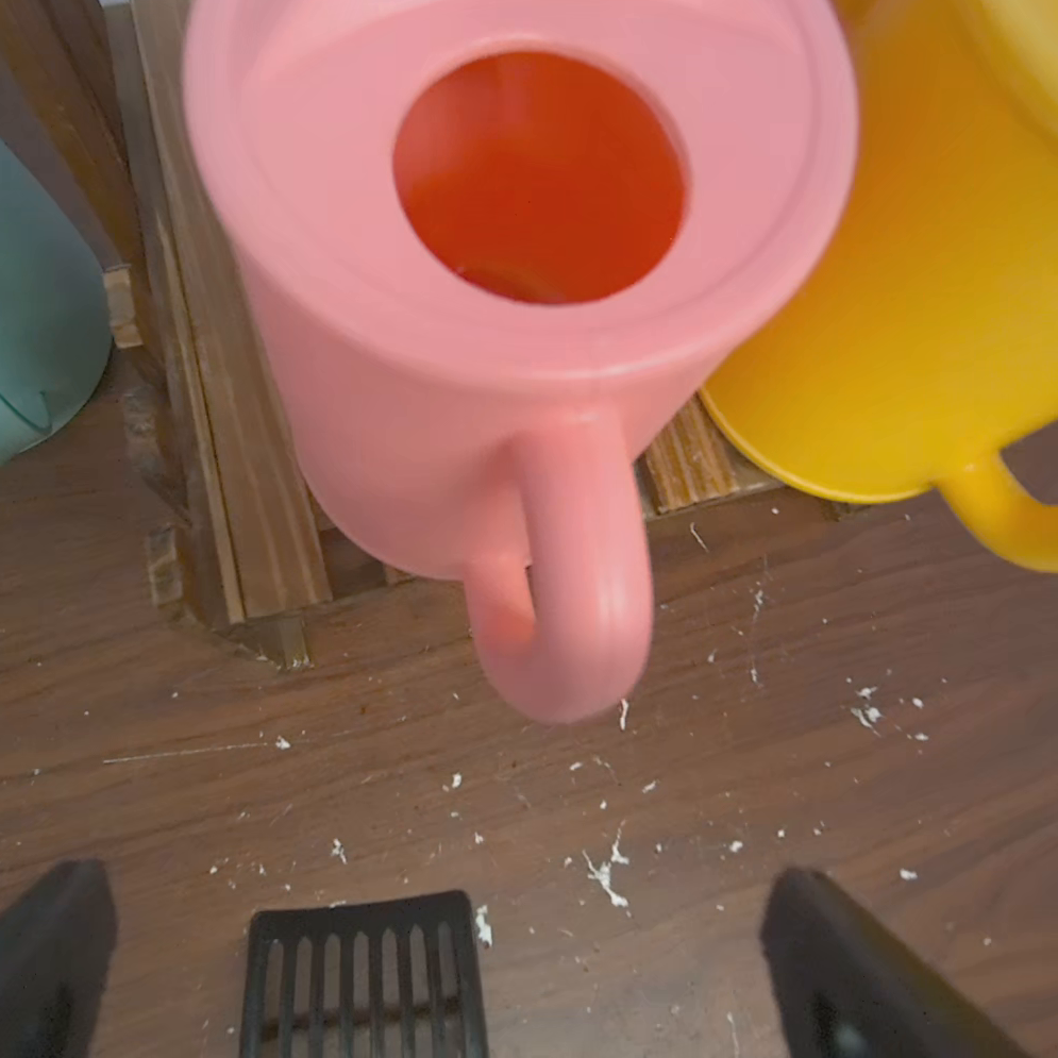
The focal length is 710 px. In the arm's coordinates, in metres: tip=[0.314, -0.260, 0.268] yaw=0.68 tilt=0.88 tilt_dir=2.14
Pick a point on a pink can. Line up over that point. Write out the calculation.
Pink can: at (518, 77)
Spot straight below the gripper: (363, 818)
Error right in the image ~ 0.010 m
Error up in the image ~ 0.100 m
Image right, in the arm's axes = (cos(yaw), sin(yaw)) = (cos(0.68), sin(0.68)) = (0.778, 0.629)
Image up, in the arm's axes = (-sin(yaw), cos(yaw)) = (-0.629, 0.778)
Move = error right * image right + error up * image up = 0.010 * (0.778, 0.629) + 0.100 * (-0.629, 0.778) = (-0.055, 0.084) m
Goal = tip + move = (0.314, -0.260) + (-0.055, 0.084) = (0.259, -0.176) m
Distance to move = sqrt((-0.055)**2 + 0.084**2) = 0.100 m
Lined up before the move (within 0.02 m)? 0.100 >= 0.02, so no
